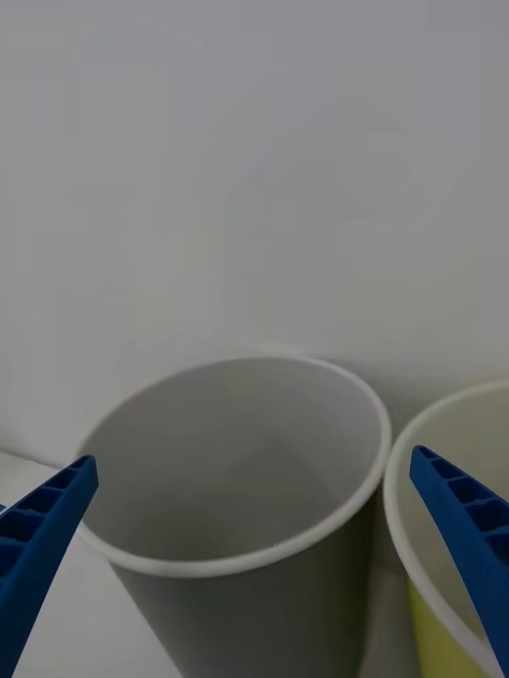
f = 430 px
Operator: Work out how far the spot at 336,279 is from the camera's viewpoint.
Robot: 313 mm
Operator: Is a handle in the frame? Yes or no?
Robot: no
Operator: What's the z-distance of the spot at 411,68 from the camera?
Robot: 241 mm
